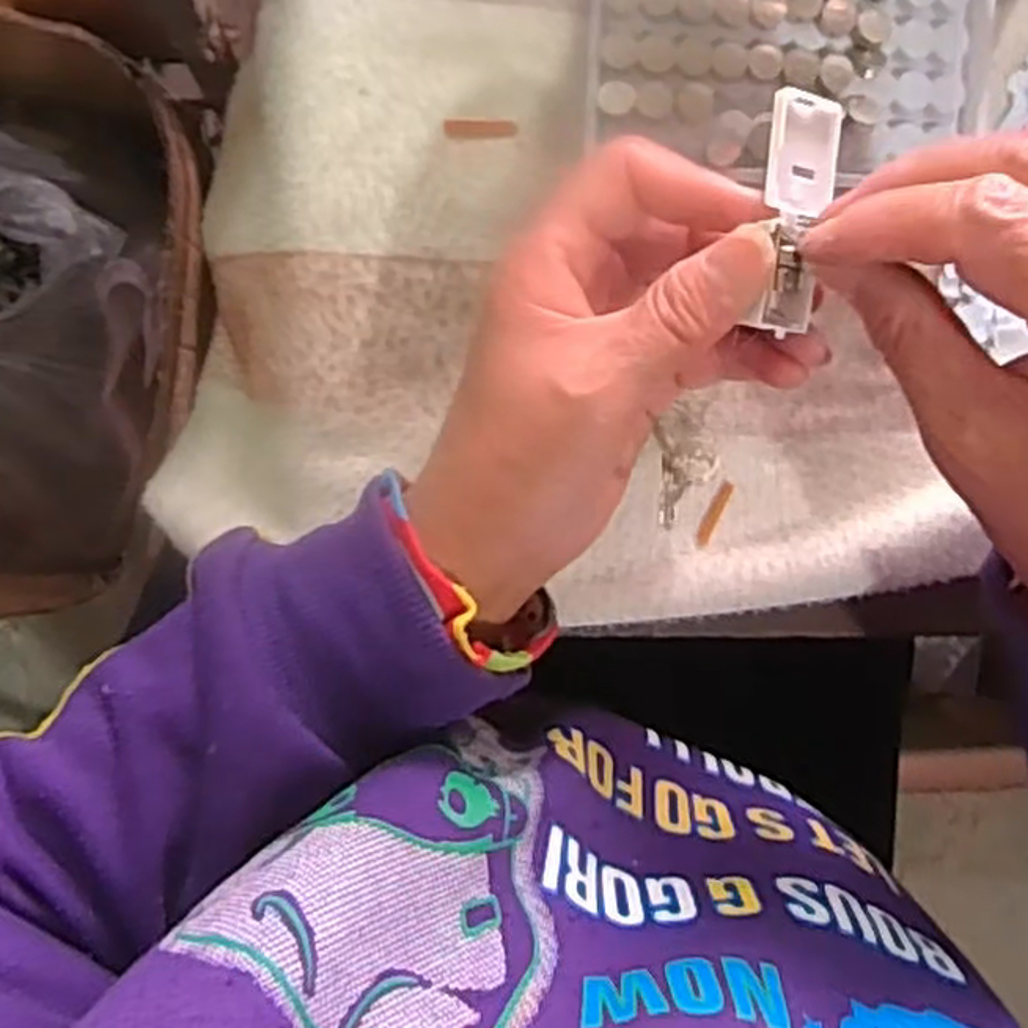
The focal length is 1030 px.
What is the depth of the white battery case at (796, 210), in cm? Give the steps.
Edge pixels: (812, 92), (777, 337)
Physical size: about 6.0 cm
Apparent size = sqrt((812 - 777)^2 + (337 - 92)^2) = 247 px
Distance = focal length * physical size / apparent size = 1030 * 6.0 / 247 = 25.0 cm
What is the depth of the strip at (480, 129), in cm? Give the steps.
Edge pixels: (443, 129), (518, 129)
Physical size: about 2.3 cm
Apparent size = 518 - 443 = 75 px
Distance = focal length * physical size / apparent size = 1030 * 2.3 / 75 = 31.6 cm
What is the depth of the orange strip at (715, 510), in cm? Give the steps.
Edge pixels: (729, 482), (697, 546)
Physical size: about 2.4 cm
Apparent size = sqrt((729 - 697)^2 + (546 - 482)^2) = 72 px
Distance = focal length * physical size / apparent size = 1030 * 2.4 / 72 = 34.3 cm
